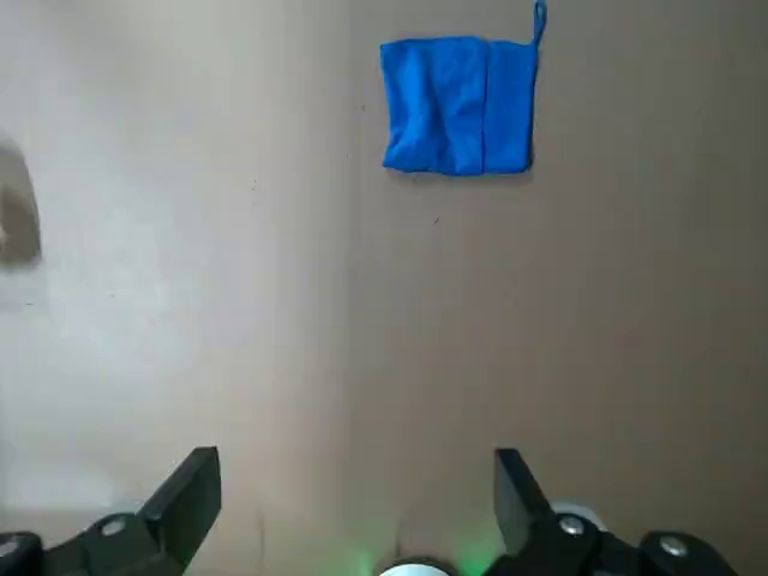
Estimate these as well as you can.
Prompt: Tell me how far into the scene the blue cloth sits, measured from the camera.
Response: 0.529 metres.

